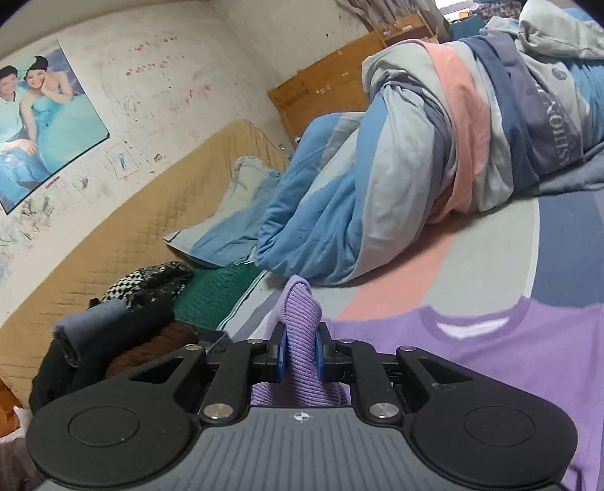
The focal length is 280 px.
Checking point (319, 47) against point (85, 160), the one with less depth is point (85, 160).
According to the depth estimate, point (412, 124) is 42.9 cm from the camera.
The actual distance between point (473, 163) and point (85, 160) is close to 157.5 cm.
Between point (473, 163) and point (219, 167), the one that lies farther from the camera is point (219, 167).
